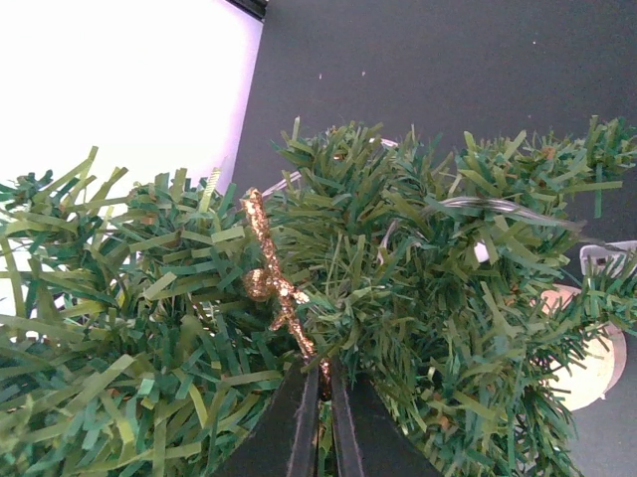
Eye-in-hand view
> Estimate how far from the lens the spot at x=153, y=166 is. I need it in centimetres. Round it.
69 centimetres.
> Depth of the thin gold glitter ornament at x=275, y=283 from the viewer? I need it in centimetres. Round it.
10 centimetres.
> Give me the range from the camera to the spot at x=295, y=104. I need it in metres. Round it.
0.61 metres.
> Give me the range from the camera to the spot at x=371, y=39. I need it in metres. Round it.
0.51 metres.
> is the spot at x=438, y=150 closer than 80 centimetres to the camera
Yes.
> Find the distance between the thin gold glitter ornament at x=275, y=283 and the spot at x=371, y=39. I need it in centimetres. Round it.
51 centimetres.
